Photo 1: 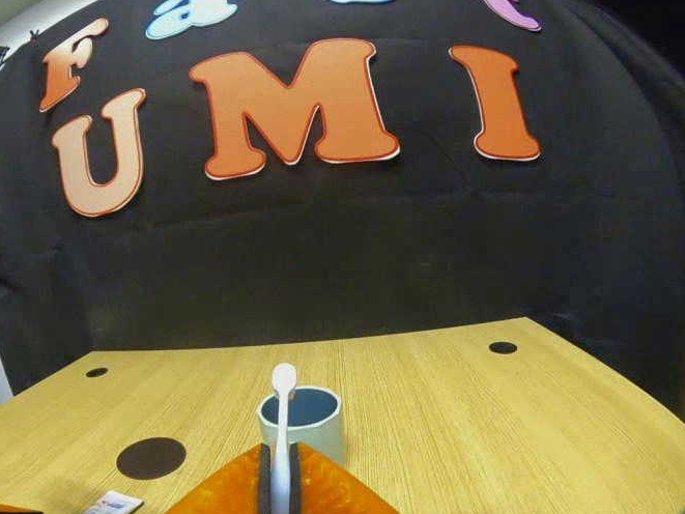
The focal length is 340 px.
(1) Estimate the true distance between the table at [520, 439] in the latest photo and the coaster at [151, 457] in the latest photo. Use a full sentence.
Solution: A straight line from the table at [520, 439] in the latest photo to the coaster at [151, 457] in the latest photo would be 16.9 inches long.
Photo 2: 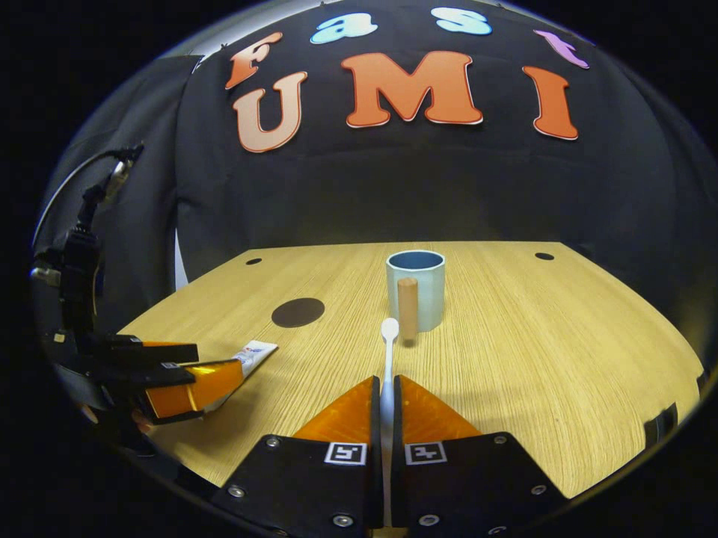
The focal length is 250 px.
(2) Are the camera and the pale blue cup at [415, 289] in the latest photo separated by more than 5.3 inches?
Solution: Yep.
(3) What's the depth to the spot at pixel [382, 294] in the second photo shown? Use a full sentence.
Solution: The depth of the spot at pixel [382, 294] in the second photo shown is 16.1 inches.
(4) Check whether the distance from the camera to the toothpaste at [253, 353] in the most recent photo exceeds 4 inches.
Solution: Yep.
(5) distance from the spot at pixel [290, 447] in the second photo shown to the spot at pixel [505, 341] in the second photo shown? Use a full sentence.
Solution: The 3D distance between the spot at pixel [290, 447] in the second photo shown and the spot at pixel [505, 341] in the second photo shown comes to 10.9 inches.
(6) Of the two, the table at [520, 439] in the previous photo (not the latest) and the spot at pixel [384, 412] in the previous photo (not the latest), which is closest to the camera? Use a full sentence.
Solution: The table at [520, 439] in the previous photo (not the latest) and the spot at pixel [384, 412] in the previous photo (not the latest) differ in depth, and the closer of them is the table at [520, 439] in the previous photo (not the latest).
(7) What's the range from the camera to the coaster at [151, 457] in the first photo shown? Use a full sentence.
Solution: The coaster at [151, 457] in the first photo shown appears at a camera distance of 10.5 inches.
